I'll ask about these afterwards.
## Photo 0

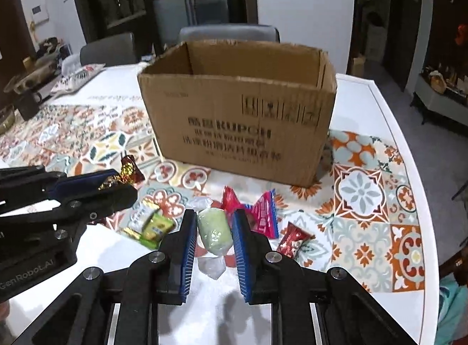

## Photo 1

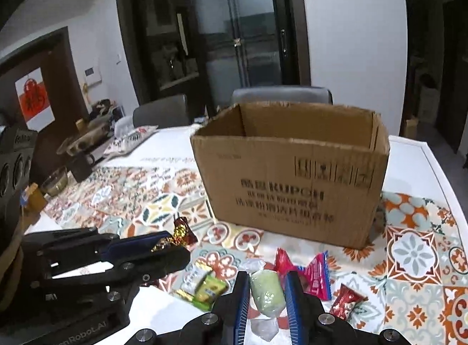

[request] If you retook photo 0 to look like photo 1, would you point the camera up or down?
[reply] up
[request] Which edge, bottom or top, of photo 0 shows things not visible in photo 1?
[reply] bottom
